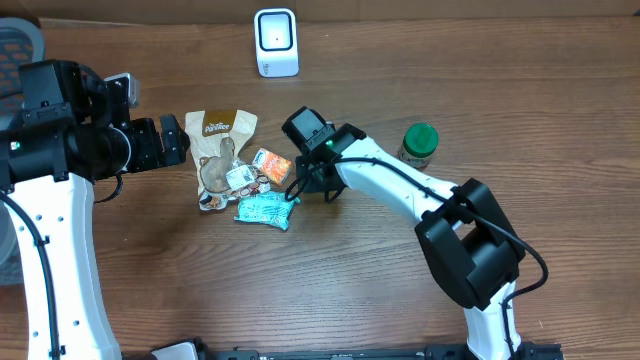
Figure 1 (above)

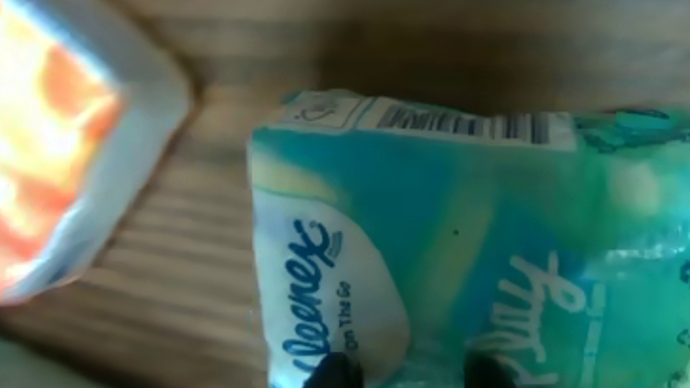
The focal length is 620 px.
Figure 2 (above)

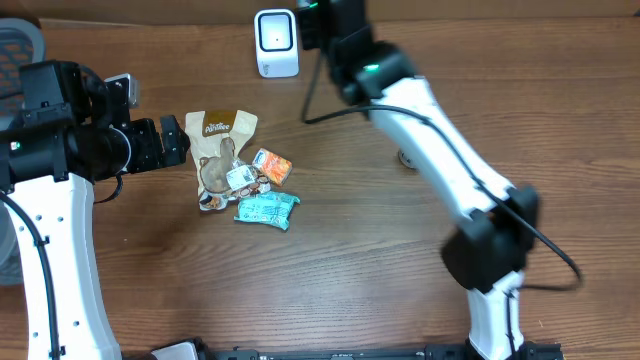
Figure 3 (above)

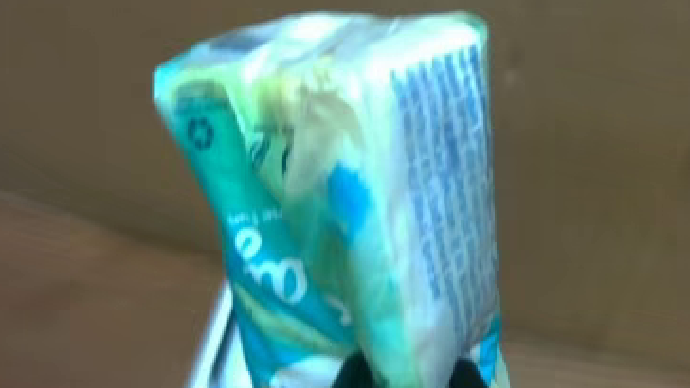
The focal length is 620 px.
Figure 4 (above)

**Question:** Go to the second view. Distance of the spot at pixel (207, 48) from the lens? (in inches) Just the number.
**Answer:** 4.7

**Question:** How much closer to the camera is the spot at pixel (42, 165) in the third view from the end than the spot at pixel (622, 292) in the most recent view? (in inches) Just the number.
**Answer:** 11.5

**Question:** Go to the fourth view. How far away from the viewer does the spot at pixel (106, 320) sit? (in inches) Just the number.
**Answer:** 17.9

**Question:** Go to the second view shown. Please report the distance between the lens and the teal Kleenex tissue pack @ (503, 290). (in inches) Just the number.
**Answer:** 3.2

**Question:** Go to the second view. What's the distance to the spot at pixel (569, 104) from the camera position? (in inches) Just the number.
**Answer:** 4.1

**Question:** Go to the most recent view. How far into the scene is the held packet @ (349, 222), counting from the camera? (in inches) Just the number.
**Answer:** 2.8

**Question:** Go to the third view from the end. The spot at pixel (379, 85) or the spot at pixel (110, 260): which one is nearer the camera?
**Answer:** spot at pixel (379, 85)

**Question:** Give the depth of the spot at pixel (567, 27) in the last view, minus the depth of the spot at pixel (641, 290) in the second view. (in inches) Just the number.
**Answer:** 7.3

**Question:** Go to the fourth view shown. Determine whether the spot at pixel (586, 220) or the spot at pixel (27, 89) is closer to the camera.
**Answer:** spot at pixel (586, 220)

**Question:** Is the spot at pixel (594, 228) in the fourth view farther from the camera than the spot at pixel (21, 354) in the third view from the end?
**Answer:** Yes

